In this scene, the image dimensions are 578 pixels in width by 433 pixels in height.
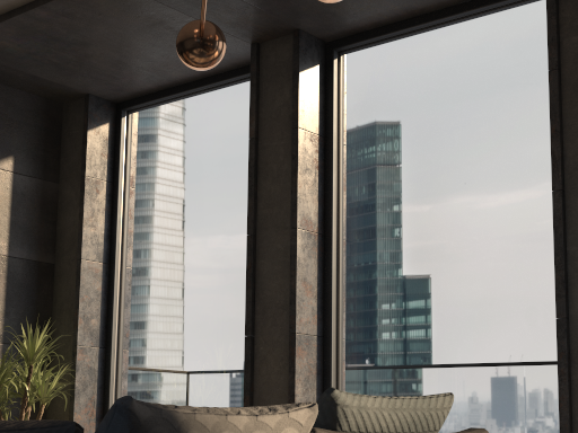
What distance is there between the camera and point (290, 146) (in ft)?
19.3

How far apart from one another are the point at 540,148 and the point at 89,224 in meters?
3.26

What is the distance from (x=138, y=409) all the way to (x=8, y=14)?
15.6 ft

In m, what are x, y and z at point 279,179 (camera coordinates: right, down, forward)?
(-0.06, -0.21, 5.89)

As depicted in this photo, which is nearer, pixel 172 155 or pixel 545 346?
pixel 545 346

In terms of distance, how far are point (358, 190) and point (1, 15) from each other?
7.69ft

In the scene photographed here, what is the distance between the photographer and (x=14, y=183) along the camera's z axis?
22.7 ft

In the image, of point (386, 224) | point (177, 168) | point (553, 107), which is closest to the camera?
point (553, 107)

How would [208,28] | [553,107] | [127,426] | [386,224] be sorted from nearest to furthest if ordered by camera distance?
[127,426] → [208,28] → [553,107] → [386,224]

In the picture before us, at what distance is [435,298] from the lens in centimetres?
540

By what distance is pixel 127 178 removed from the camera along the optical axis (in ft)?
23.5

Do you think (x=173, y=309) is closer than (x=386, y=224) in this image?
No

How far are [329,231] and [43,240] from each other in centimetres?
231

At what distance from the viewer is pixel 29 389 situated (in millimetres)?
6132

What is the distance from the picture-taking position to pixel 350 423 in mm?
2258

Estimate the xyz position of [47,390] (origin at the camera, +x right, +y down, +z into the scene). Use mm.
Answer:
(-1562, 1131, 6366)

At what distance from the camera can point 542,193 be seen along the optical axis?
5.11 m

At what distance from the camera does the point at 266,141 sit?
19.7 feet

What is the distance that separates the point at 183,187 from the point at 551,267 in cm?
273

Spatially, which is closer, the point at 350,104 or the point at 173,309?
the point at 350,104

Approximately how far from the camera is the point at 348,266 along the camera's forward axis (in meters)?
5.79

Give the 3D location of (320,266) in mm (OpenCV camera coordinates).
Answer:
(180, 295, 5826)

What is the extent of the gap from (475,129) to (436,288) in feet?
2.89
